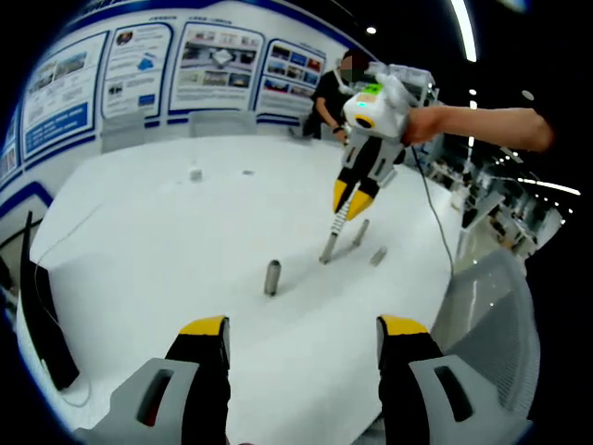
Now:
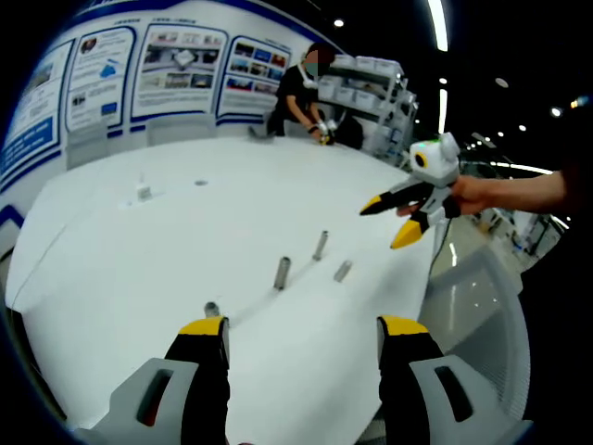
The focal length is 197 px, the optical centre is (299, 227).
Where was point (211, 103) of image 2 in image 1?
[248, 102]
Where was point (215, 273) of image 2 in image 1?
[266, 247]
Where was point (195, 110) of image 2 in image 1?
[233, 108]
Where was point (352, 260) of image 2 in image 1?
[385, 250]
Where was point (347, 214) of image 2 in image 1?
[381, 212]
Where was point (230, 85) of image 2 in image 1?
[267, 86]
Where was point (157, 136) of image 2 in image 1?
[198, 129]
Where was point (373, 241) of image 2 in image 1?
[404, 237]
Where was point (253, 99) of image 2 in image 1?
[289, 101]
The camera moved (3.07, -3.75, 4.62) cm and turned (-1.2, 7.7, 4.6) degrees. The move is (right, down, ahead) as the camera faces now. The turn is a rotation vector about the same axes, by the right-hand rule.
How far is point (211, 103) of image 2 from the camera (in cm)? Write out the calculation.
In image 1: (248, 102)
Lens distortion: too large to triangulate
Estimated depth ~ 174.5 cm
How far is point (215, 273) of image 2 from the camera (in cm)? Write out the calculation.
In image 1: (266, 247)
Lens distortion: too large to triangulate
Estimated depth ~ 27.0 cm
